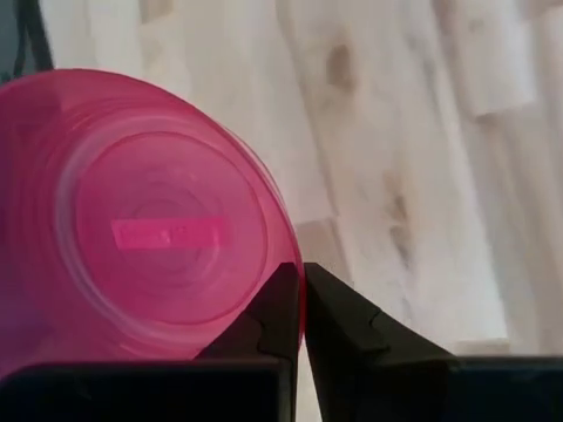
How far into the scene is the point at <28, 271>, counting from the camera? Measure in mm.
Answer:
It's about 132 mm away.
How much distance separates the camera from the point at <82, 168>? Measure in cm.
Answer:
It's roughly 13.1 cm from the lens.
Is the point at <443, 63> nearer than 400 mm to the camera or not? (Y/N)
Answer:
Y
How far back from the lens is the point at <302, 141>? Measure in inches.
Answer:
Close to 11.1 in.
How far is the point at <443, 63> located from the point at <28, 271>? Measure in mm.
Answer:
Roughly 258 mm.
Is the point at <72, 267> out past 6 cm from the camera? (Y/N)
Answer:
Y
